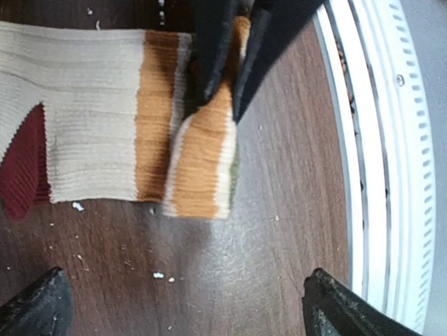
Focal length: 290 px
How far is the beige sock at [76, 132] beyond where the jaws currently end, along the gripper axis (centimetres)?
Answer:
About 4.6 centimetres.
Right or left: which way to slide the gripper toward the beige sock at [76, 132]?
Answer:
Left.
